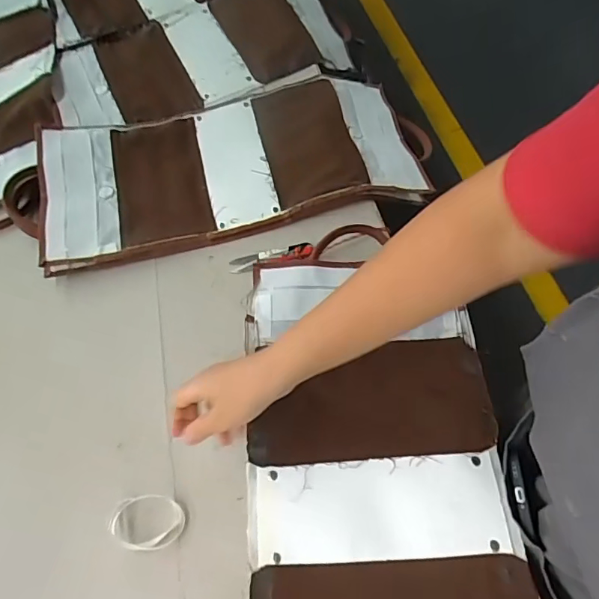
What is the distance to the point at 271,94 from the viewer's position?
71.9cm

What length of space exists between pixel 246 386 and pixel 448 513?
234 millimetres

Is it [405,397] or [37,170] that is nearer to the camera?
[405,397]

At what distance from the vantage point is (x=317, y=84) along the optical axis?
720mm

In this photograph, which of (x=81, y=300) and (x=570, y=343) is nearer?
(x=570, y=343)

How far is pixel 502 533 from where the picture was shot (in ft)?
1.464

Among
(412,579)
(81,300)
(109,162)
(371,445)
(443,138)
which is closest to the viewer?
(412,579)

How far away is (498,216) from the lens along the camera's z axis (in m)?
0.322

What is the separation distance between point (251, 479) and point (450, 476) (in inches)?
7.69

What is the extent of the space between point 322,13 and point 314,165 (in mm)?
420

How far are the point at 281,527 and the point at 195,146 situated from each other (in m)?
0.517

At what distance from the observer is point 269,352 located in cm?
38.9

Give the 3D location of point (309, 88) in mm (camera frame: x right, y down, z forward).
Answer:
(15, -314, 715)

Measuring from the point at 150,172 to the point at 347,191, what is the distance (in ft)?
0.869

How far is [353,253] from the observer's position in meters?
0.603

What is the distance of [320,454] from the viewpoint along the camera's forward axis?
493mm

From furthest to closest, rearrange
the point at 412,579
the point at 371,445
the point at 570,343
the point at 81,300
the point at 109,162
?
the point at 109,162 > the point at 81,300 > the point at 371,445 > the point at 412,579 > the point at 570,343

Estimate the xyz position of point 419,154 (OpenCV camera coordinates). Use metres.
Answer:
(0.179, -0.215, 0.716)

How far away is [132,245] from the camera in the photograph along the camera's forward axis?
0.608m

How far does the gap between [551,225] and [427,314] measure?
105 mm

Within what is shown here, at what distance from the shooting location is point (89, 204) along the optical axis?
0.651m

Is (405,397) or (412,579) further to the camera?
(405,397)

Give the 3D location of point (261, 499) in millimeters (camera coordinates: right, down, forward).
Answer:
(-37, 197, 478)
